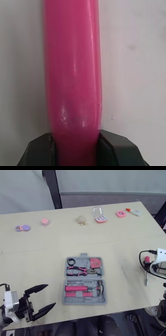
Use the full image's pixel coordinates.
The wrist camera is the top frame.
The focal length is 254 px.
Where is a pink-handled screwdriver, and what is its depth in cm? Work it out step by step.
Pixel: (73, 58)
Endpoints: (48, 115), (100, 113)
Apparent span = sqrt((100 - 48)^2 + (115 - 113)^2) = 52 px
Physical span: about 1.8 cm
Distance from the camera = focal length * physical span / apparent span = 254 * 1.8 / 52 = 8.8 cm
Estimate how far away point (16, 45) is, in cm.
10.8
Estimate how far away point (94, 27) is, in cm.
8.7
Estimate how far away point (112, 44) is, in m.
0.107
